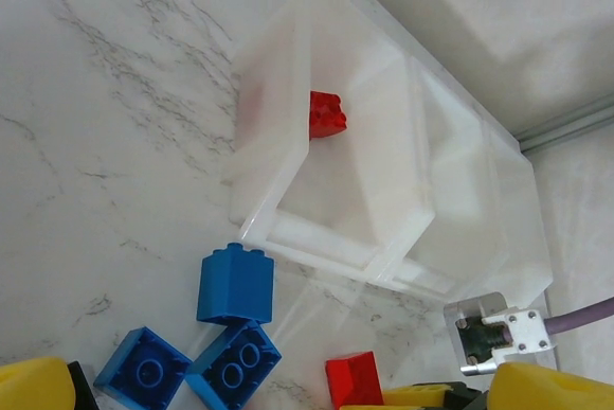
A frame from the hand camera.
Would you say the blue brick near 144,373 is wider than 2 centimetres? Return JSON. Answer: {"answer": true}
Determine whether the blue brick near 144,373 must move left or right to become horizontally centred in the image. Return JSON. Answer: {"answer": "right"}
